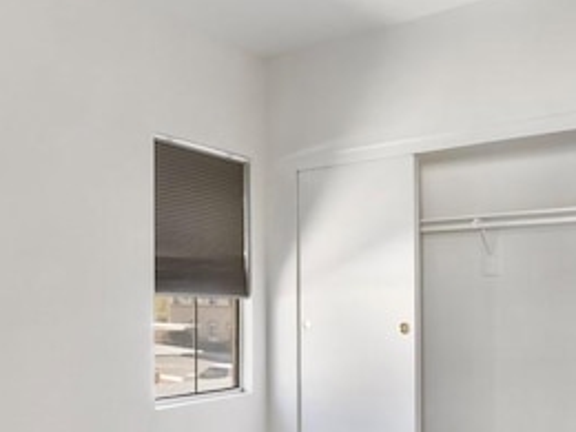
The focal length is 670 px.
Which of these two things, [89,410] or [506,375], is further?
[506,375]

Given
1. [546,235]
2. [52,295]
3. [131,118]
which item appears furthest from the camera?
[546,235]

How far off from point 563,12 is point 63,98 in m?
2.49

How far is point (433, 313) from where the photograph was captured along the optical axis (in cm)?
450

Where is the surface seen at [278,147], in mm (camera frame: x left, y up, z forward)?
(95, 431, 4526)

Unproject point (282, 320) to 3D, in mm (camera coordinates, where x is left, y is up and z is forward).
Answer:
(54, -690, 4388)

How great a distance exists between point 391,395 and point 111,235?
1.87 m

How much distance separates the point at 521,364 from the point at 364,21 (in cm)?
221

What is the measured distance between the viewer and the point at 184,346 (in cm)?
388

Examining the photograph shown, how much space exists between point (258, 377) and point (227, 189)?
1.24 meters

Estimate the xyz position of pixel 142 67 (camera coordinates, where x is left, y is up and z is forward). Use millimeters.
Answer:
(802, 792, 3667)

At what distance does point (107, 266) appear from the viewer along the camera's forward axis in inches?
130

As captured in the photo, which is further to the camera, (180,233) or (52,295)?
(180,233)

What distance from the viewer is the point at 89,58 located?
3.35 m

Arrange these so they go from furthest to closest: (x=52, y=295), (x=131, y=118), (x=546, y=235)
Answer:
(x=546, y=235) → (x=131, y=118) → (x=52, y=295)

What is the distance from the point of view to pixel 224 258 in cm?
424

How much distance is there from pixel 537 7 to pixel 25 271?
287 cm

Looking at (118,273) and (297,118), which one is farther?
(297,118)

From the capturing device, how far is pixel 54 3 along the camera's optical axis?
3.21 m

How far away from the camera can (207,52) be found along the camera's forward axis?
4.15m

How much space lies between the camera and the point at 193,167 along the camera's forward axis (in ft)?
13.3

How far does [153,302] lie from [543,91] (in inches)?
88.7

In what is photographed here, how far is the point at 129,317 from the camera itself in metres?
3.40
